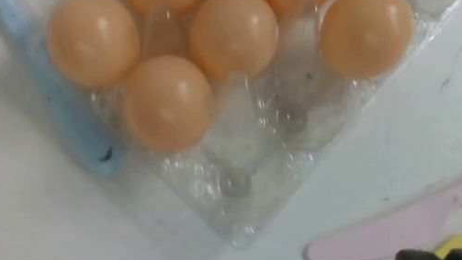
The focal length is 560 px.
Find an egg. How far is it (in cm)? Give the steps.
Location: (367, 28)
Endpoints: (321, 31), (413, 31)
Apparent size = 413 − 321 = 92 px
Actual size ≈ 4.6 cm
Depth = focal length × actual size ÷ apparent size = 560 × 4.6 ÷ 92 = 28.0 cm
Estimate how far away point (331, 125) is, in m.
0.320
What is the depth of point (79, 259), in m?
0.311
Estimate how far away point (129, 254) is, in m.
0.311
